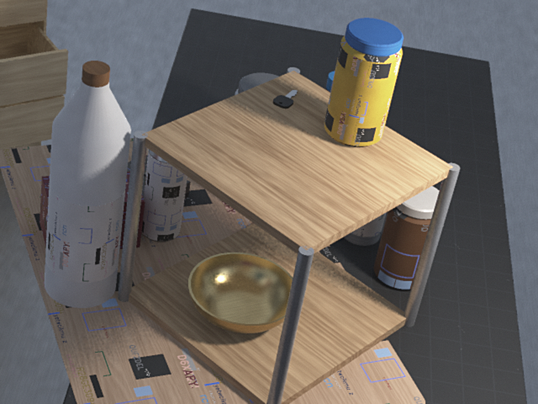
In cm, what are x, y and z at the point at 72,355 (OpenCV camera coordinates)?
(-22.7, 17.7, 140.0)

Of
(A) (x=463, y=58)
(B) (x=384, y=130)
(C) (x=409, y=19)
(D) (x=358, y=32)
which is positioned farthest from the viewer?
(C) (x=409, y=19)

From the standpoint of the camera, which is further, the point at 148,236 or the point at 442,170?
the point at 148,236

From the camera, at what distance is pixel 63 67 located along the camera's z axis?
2.900m

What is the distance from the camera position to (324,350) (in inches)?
57.24

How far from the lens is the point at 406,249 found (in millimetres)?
1541

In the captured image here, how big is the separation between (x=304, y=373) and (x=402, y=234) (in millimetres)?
233

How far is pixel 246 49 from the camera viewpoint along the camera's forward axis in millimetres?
2039

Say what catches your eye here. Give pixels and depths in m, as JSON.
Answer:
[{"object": "key", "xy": [285, 99], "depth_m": 1.451}, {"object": "jar", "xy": [404, 240], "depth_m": 1.534}]

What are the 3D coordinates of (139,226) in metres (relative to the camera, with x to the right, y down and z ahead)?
(-0.165, 0.032, 1.554)

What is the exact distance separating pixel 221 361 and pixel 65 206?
0.254 meters

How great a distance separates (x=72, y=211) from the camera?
1.382 meters

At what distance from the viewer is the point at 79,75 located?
3.540m

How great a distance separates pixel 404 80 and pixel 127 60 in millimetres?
1757

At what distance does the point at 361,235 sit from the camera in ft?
5.382

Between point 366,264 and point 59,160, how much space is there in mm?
469

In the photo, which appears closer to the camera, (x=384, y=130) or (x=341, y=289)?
(x=384, y=130)

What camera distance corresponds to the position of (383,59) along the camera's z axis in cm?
132.6
